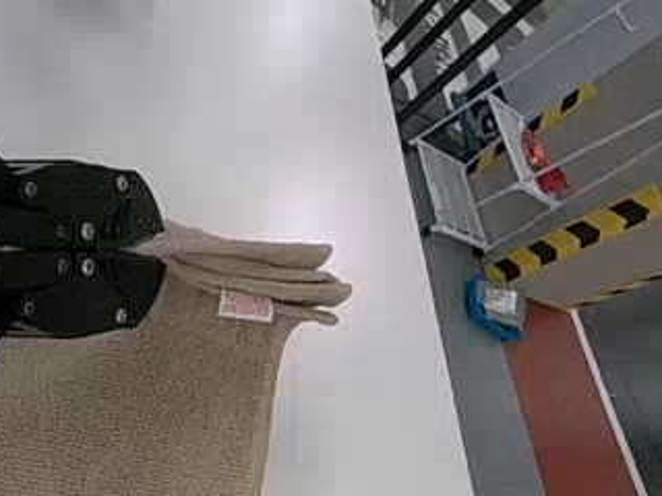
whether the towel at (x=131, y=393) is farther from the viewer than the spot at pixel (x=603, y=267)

no

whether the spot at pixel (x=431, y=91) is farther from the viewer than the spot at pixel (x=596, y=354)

no

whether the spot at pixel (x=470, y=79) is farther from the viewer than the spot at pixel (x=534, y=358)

yes

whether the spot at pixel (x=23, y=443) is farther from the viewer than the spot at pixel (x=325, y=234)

no

